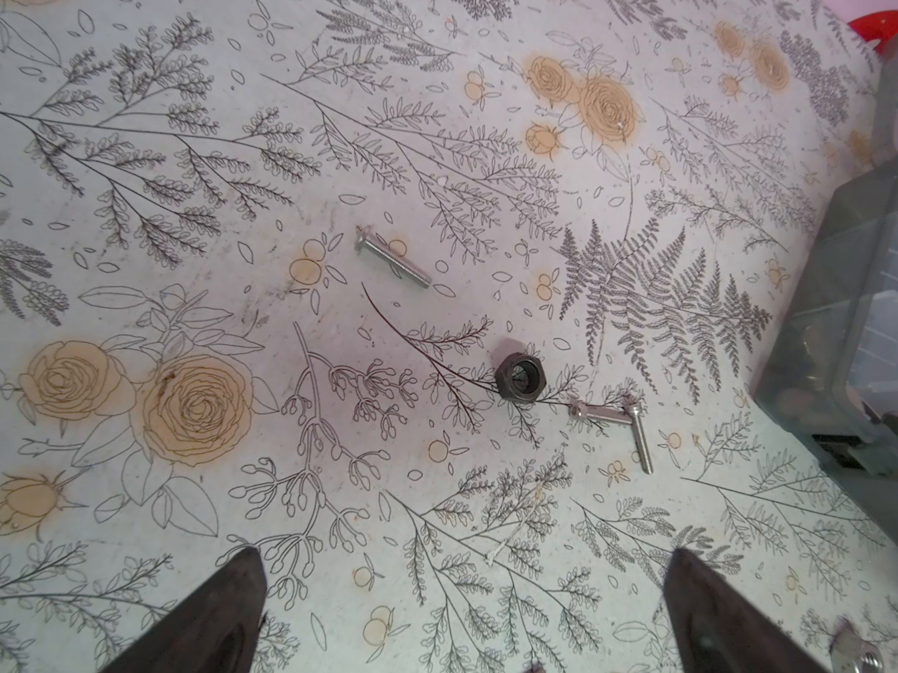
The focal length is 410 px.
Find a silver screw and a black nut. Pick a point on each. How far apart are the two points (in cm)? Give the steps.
Silver screw: at (364, 237), depth ≈ 18.7 cm
Black nut: at (522, 371), depth ≈ 20.1 cm
Offset in the image plane ≈ 9.4 cm
Depth offset = 20.1 - 18.7 = 1.4 cm
Distance = √(offset in the image plane² + depth offset²) = √(9.4² + 1.4²) = 9.5 cm
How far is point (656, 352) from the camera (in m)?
0.231
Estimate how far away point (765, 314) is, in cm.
26.6
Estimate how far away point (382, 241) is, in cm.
19.1
